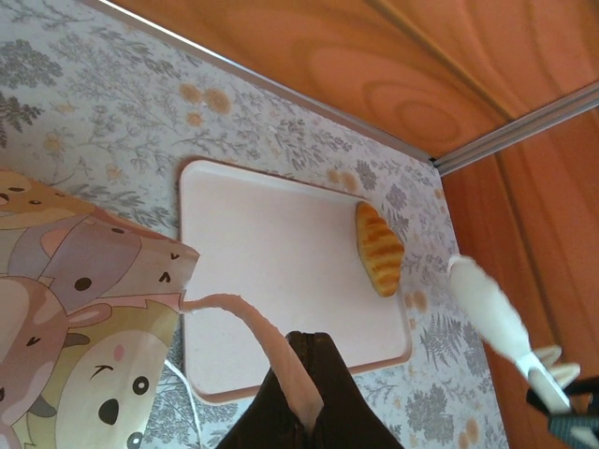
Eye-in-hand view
Work out how far point (271, 388) is from the camera's viewpoint.

Maybe 6.5 centimeters.

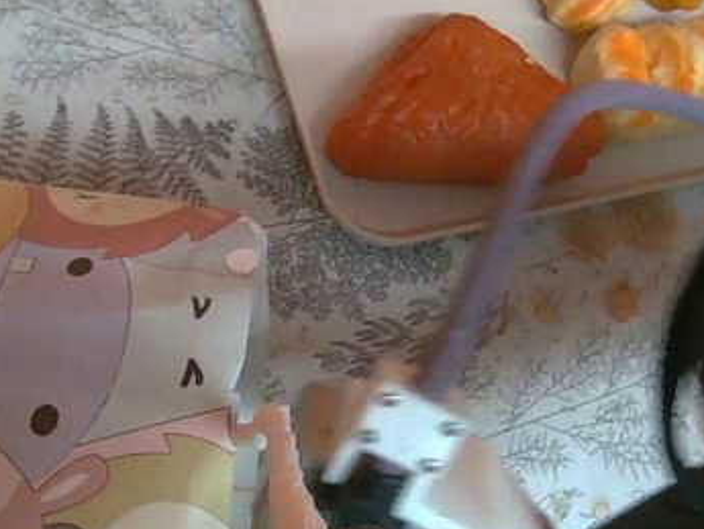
Work out how far point (292, 519) is from the camera's viewpoint.

Maybe 8.8 centimeters.

